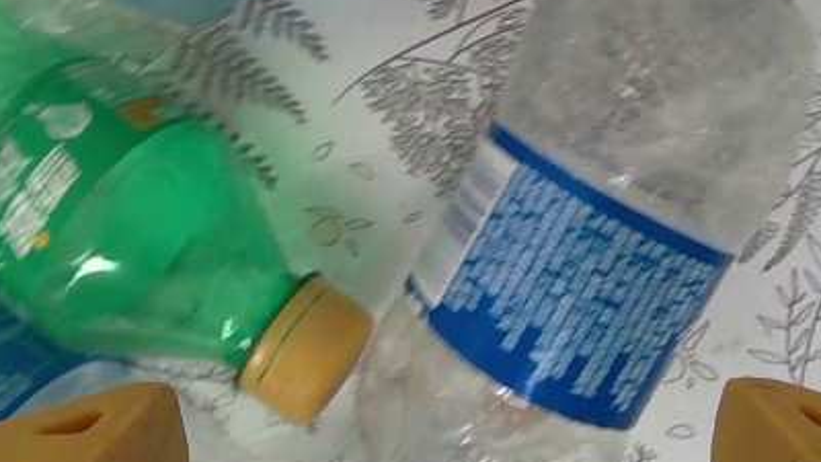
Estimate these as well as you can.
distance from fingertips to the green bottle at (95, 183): 0.109 m
